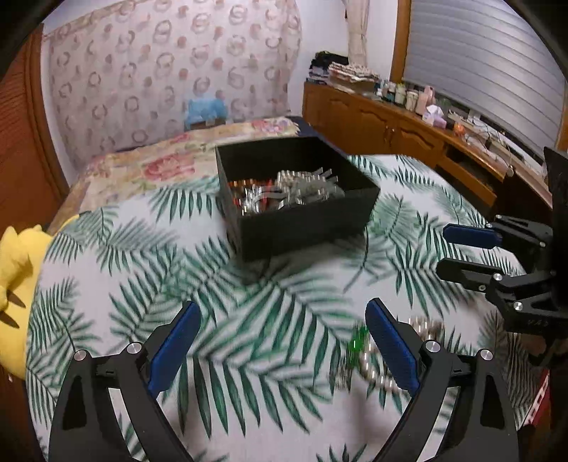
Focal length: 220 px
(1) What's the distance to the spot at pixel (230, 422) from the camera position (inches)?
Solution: 4.0 in
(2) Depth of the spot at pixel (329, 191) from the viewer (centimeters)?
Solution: 23.4 cm
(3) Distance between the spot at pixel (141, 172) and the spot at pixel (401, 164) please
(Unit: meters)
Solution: 1.056 m
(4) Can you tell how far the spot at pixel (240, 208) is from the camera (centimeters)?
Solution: 20.9 cm
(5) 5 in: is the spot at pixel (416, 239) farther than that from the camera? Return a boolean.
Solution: True
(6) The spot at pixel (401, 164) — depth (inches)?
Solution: 13.9 in
